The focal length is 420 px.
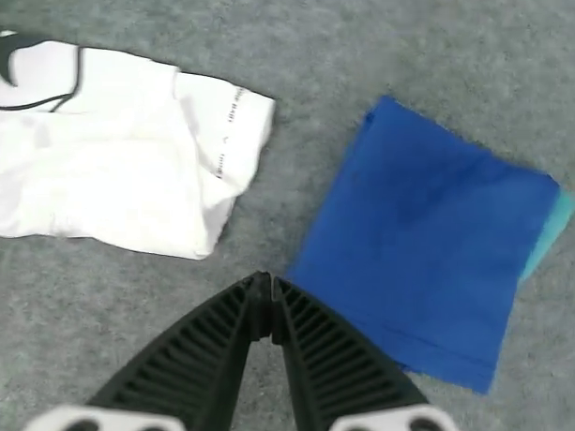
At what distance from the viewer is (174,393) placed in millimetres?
83

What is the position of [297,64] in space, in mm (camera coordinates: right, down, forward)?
(8, -110, 307)

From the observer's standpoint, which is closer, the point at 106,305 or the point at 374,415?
the point at 374,415

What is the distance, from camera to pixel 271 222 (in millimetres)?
302

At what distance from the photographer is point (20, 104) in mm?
270

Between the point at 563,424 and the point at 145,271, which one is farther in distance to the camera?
the point at 563,424

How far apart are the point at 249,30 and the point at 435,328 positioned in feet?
0.787

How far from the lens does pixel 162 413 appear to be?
0.078 metres

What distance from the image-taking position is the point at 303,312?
0.364 feet

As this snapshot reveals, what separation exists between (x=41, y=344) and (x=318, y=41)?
0.279 metres

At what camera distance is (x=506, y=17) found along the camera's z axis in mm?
339

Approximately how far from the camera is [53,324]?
27.7cm

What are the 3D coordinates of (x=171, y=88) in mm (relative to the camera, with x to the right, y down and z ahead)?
(-76, -83, 281)

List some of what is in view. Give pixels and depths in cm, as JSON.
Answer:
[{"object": "blue shirt", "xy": [427, 262], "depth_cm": 27.7}, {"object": "lighter blue cloth", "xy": [554, 225], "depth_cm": 30.0}]

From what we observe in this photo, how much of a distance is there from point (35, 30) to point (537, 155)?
380mm

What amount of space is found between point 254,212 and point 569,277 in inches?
10.50

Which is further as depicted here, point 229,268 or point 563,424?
point 563,424

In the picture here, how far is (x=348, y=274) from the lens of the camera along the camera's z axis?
0.275m
